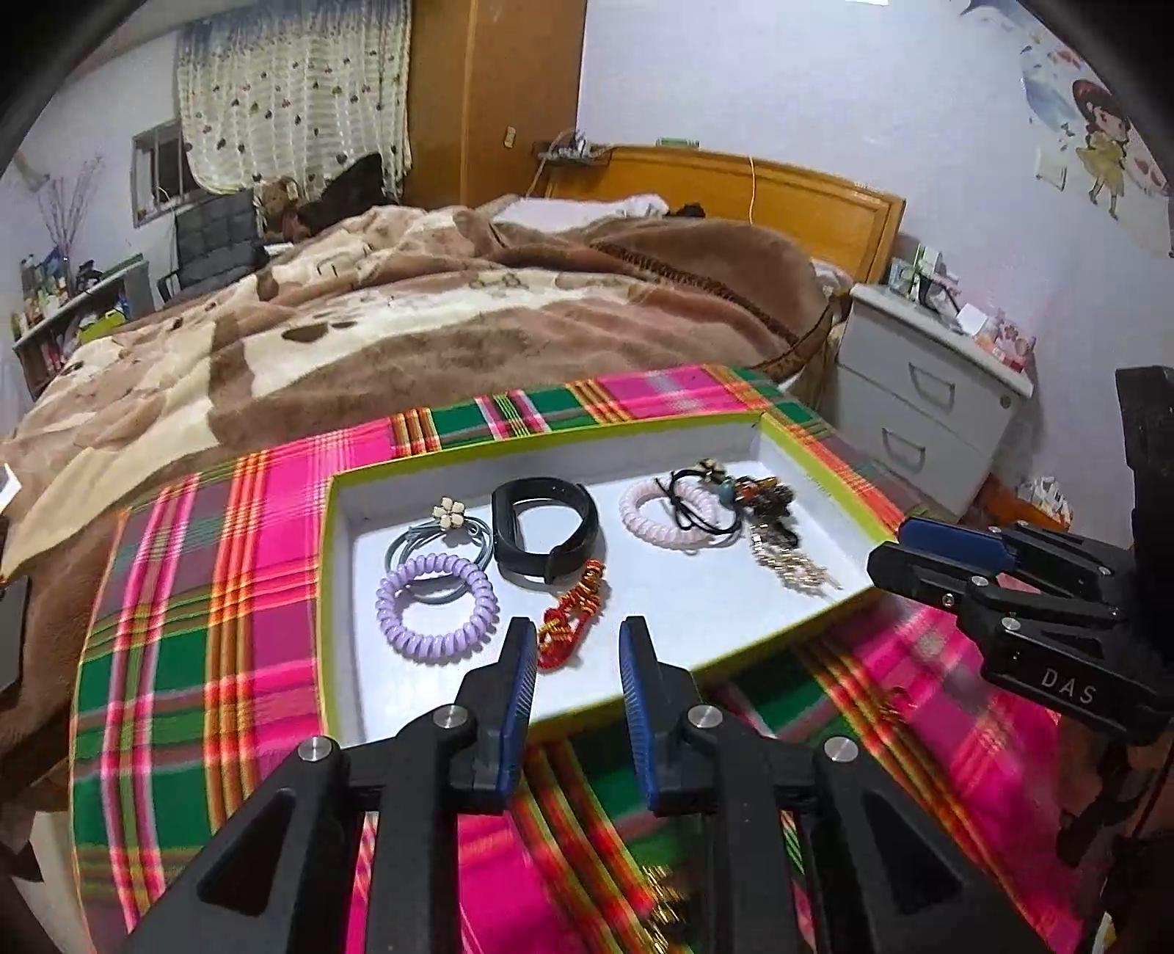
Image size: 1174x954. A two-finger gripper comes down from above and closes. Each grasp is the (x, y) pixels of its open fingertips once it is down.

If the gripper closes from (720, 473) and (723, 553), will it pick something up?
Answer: Yes

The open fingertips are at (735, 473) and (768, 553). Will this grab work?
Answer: Yes

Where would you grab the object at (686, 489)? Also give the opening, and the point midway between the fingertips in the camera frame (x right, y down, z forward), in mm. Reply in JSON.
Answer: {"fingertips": [[690, 466], [724, 549]], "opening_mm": 73, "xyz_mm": [73, -6, 260]}

